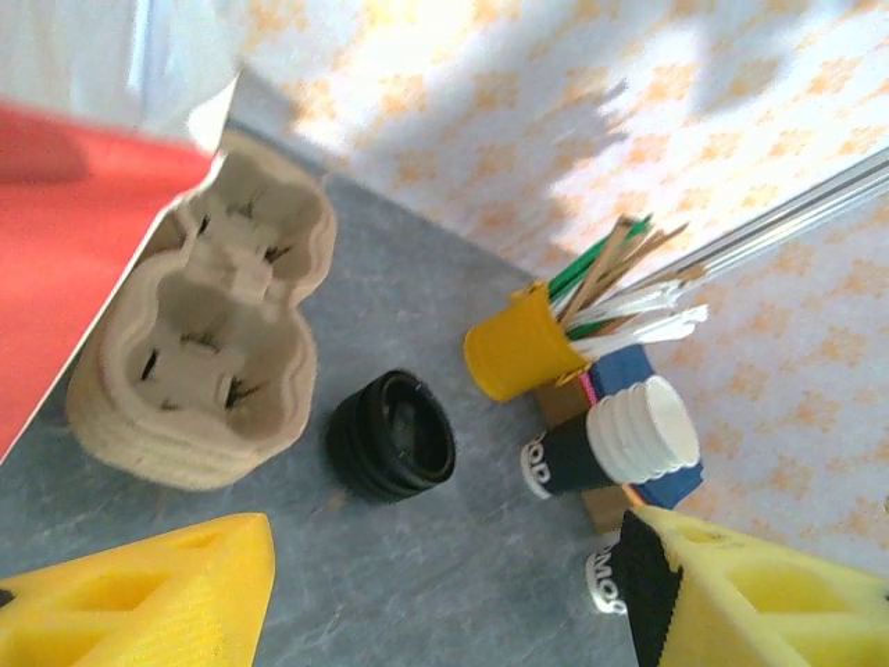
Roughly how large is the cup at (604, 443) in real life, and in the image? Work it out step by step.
True size ≈ 17.5 cm
Opposite edges: (522, 472), (689, 415)
Size in the image = √((689 − 522)² + (472 − 415)²) = 176 px
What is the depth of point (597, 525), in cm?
62.8
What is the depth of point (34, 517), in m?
0.274
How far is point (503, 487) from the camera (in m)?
0.545
